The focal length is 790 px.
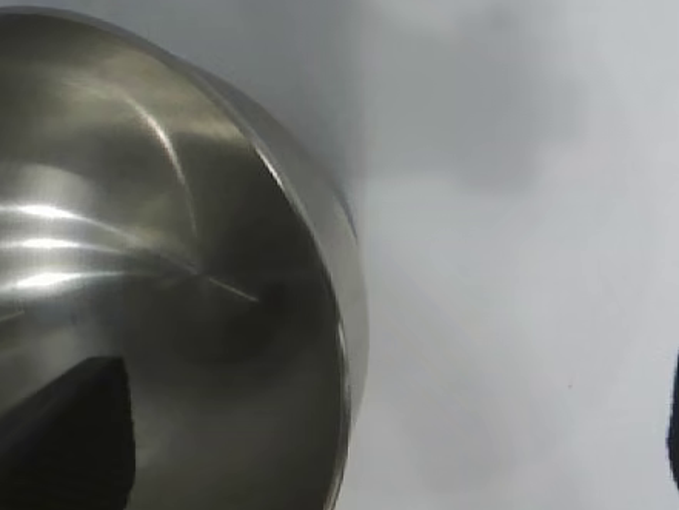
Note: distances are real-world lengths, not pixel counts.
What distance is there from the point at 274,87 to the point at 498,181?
0.315 feet

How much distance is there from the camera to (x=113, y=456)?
117mm

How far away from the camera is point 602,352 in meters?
0.28

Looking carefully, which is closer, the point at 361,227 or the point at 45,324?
the point at 361,227

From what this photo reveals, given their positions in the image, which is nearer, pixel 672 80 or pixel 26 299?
pixel 672 80

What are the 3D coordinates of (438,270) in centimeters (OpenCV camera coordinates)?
(3.7, 0.6, 29.8)

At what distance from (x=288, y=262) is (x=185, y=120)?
7.0 centimetres

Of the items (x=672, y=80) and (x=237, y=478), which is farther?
(x=237, y=478)

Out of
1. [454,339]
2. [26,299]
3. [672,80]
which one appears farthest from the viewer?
[26,299]

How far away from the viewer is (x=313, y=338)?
308mm

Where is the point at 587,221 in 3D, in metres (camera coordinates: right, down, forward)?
(0.088, -0.012, 0.276)

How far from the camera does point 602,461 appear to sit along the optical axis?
28.7 cm

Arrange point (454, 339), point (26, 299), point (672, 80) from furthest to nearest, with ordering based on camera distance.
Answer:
point (26, 299) → point (454, 339) → point (672, 80)

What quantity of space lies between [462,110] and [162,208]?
131mm

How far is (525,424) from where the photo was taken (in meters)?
0.29

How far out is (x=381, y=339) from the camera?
0.31 m

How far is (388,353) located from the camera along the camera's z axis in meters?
0.31

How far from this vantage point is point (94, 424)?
4.37 inches

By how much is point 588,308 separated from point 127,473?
198 millimetres

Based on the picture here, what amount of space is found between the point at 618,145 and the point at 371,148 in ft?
0.30

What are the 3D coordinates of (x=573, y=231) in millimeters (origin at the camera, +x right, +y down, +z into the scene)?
(84, -8, 278)

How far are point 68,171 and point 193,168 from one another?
2.08 inches

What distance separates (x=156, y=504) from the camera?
31.8 centimetres
